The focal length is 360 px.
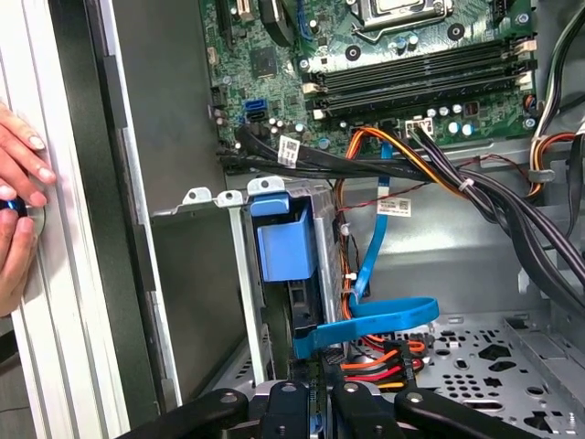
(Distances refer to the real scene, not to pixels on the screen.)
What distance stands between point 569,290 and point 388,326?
3.55 inches

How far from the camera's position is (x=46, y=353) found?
0.41m

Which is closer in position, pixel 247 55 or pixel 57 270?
pixel 247 55

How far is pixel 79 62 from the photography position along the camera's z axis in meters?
0.16

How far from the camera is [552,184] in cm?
25.4

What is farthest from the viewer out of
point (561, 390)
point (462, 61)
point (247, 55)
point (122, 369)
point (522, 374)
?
point (247, 55)

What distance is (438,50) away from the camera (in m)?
0.27

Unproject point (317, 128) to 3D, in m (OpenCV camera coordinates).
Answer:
(0.021, -0.078, 0.292)

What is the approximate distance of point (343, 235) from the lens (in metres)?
0.25

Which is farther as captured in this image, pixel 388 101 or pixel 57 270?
pixel 57 270

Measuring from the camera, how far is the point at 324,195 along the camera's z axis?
0.21 metres

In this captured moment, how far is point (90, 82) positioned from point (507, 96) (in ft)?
0.89

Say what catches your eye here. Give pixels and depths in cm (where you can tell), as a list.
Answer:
- disk (286,254): 16.7 cm
- blue ribbon cable (375,320)

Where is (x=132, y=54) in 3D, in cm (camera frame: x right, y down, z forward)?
(-8.8, -9.4, 19.8)

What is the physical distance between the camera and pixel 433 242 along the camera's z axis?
0.30 m

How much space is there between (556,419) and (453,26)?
0.851ft

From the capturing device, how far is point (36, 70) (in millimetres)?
369

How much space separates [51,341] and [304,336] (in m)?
0.37
